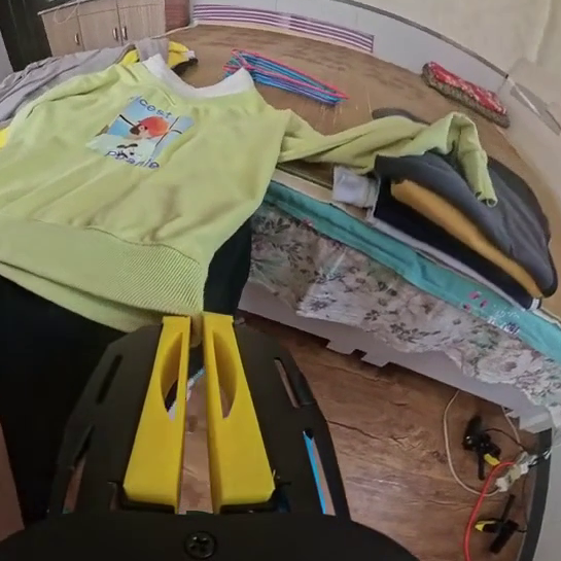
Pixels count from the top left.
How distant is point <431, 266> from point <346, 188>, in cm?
21.8 centimeters
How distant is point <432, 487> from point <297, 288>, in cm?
87.7 centimeters
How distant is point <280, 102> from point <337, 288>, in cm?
53.1 centimeters
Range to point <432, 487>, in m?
0.804 meters
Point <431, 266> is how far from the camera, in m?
0.527 meters
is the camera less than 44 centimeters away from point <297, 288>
No
